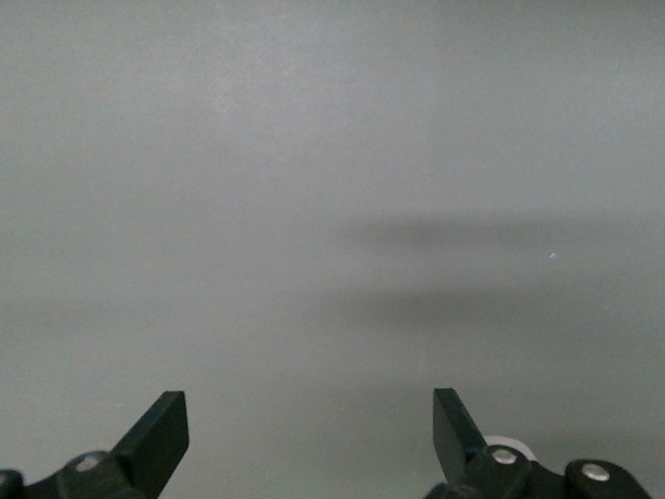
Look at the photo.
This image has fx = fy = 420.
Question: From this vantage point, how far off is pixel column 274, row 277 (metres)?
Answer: 0.476 metres.

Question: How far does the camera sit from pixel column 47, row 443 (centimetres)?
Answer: 55.2 centimetres.

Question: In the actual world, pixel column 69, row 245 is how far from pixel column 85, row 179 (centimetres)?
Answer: 8.1 centimetres.

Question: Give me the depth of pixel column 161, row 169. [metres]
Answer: 0.451 metres.

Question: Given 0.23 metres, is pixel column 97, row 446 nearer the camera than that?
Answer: No.

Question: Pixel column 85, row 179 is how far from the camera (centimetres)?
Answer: 45.8 centimetres.

